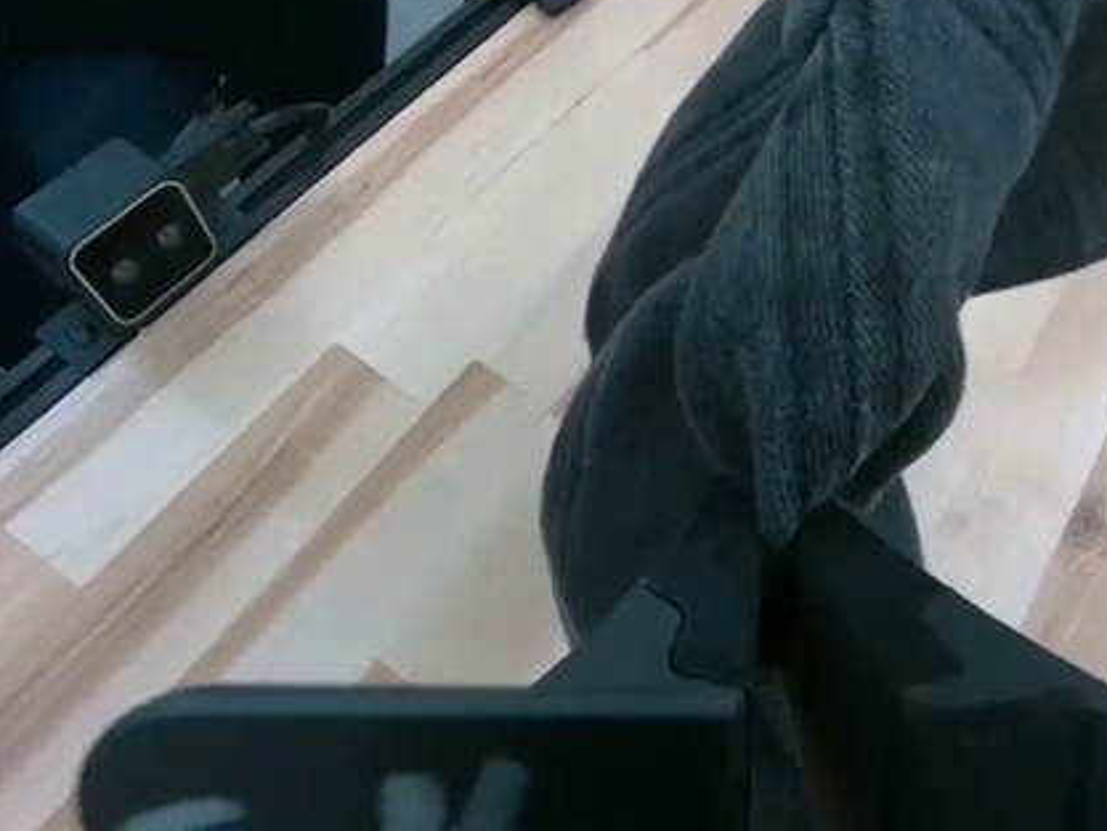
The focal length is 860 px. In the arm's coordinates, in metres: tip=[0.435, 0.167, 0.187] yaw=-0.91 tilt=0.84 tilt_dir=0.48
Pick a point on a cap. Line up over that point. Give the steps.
Cap: pixel (850, 274)
Spot straight below the gripper: (762, 503)
Error right in the image ~ 0.005 m
Error up in the image ~ 0.019 m
Image right, in the arm's axes = (cos(yaw), sin(yaw)) = (cos(-0.91), sin(-0.91)) = (0.614, -0.790)
Image up, in the arm's axes = (-sin(yaw), cos(yaw)) = (0.790, 0.614)
Move = error right * image right + error up * image up = 0.005 * (0.614, -0.790) + 0.019 * (0.790, 0.614) = (0.018, 0.008) m
Goal = tip + move = (0.435, 0.167) + (0.018, 0.008) = (0.453, 0.175) m
Length of the move = sqrt(0.018**2 + 0.008**2) = 0.01970 m
Lined up before the move (within 0.02 m)? 0.01970 < 0.02, so yes
